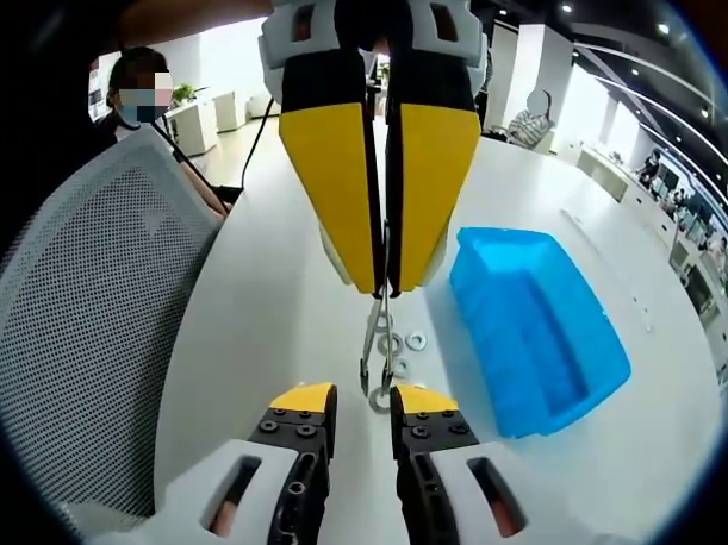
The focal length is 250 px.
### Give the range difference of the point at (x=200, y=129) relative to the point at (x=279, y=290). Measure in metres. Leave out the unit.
2.08

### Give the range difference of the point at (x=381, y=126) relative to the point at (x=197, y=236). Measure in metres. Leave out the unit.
0.36

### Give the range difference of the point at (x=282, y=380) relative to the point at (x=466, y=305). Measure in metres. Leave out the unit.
-0.04

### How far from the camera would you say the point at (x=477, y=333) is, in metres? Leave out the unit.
0.17

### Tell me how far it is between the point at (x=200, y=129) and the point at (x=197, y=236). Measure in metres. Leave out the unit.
3.27

